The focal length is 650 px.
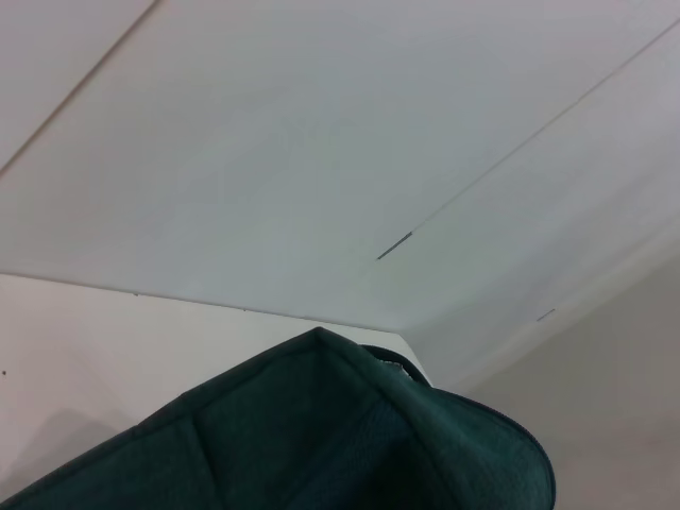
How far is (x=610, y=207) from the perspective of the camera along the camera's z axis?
0.876 meters

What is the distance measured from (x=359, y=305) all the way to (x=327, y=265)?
0.141m

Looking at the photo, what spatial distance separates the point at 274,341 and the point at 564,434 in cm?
121.6

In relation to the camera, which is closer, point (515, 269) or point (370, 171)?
point (370, 171)

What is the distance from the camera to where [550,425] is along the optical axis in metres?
1.597

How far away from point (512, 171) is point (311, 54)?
32.1 cm

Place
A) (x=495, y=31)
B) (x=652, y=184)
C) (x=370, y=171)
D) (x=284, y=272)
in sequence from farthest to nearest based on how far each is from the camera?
(x=652, y=184) > (x=284, y=272) > (x=370, y=171) > (x=495, y=31)

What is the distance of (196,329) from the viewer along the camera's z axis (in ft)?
1.661

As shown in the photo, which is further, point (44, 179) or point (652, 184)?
point (652, 184)

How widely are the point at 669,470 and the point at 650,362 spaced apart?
24.4 centimetres

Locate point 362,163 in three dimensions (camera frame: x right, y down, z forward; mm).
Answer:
(22, -69, 471)

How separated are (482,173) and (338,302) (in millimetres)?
201

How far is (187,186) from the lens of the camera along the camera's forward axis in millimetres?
394

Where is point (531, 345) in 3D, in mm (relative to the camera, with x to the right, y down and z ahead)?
(476, 211, 1560)

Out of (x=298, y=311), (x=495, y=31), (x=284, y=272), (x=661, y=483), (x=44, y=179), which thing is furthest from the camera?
(x=661, y=483)

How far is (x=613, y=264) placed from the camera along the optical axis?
118.8cm

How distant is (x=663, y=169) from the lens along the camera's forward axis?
846 millimetres

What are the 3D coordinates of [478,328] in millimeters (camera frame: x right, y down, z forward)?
(246, 120, 1095)

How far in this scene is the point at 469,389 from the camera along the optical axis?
1.618m

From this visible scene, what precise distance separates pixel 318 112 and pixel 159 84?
0.108 metres

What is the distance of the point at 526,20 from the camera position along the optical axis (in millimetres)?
424

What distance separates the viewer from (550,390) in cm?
160.5

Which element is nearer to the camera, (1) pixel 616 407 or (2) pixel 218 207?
(2) pixel 218 207
